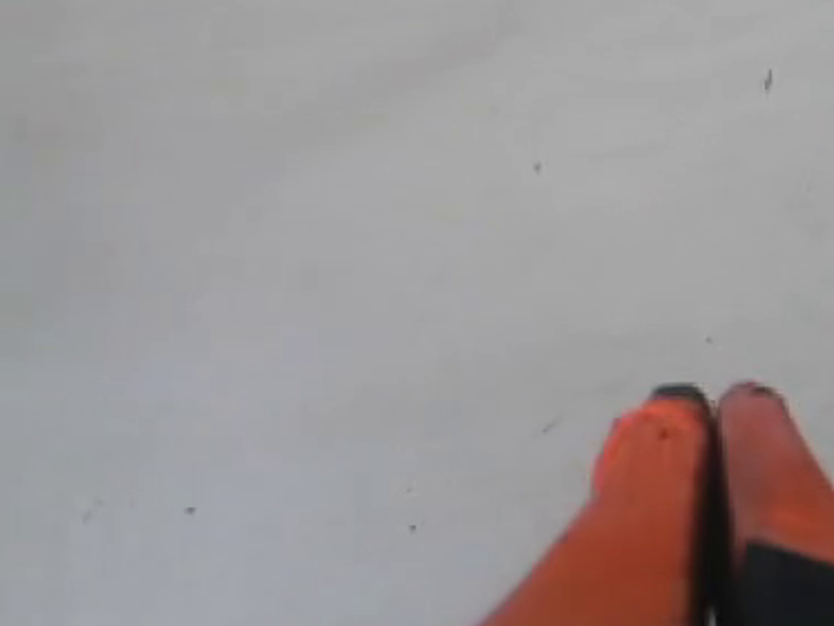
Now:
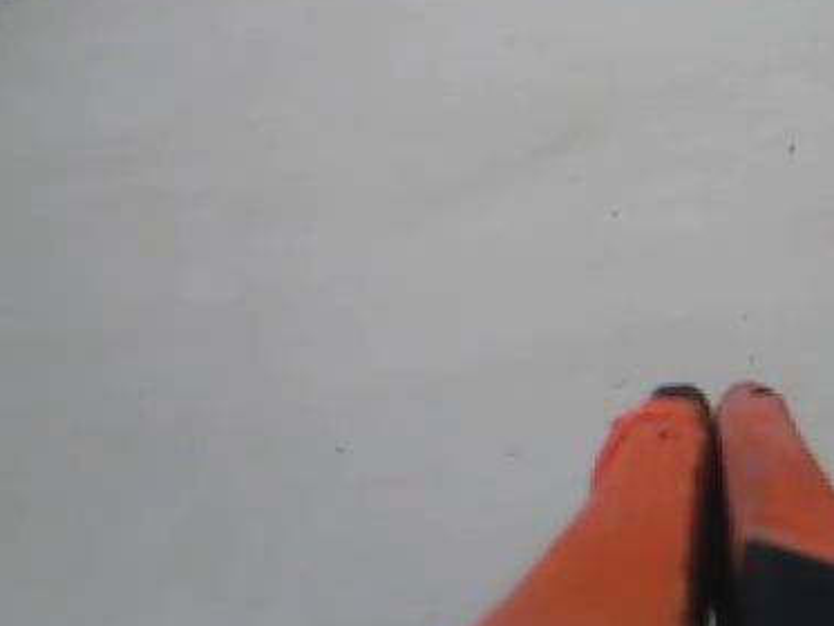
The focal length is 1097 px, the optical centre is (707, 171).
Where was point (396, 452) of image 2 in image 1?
[268, 521]
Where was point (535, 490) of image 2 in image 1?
[447, 584]
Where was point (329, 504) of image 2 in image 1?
[185, 592]
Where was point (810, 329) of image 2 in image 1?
[788, 362]
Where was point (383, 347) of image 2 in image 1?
[243, 362]
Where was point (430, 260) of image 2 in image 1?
[300, 228]
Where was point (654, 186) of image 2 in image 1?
[591, 130]
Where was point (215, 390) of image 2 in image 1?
[24, 415]
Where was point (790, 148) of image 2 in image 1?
[766, 81]
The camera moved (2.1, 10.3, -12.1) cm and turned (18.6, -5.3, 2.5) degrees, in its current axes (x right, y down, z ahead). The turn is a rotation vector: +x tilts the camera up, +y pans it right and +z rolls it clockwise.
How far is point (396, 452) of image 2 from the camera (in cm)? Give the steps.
Same point in image 1: (268, 521)
Lens distortion: small
With the camera's turn undone = (268, 521) rotated by (-18.6, 5.3, -2.5) degrees = (342, 975)
Parallax in y = 975 - 452 = 523 px
Pixels from centre = 975 - 171 = 804 px
Depth = (focal length * move down - pixels from centre * move ahead) / parallax = (1097 * 10.3 - 804 * (-12.1)) / 523 = (11299.1 - (-9728.4)) / 523 = 21027.5 / 523 = 40.2 cm
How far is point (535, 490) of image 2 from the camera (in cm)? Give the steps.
Same point in image 1: (447, 584)
Lens distortion: small
With the camera's turn undone = (447, 584) rotated by (-18.6, 5.3, -2.5) degrees = (541, 1065)
Parallax in y = 1065 - 490 = 575 px
Pixels from centre = 1065 - 171 = 894 px
Depth = (focal length * move down - pixels from centre * move ahead) / parallax = (1097 * 10.3 - 894 * (-12.1)) / 575 = (11299.1 - (-10817.4)) / 575 = 22116.5 / 575 = 38.5 cm
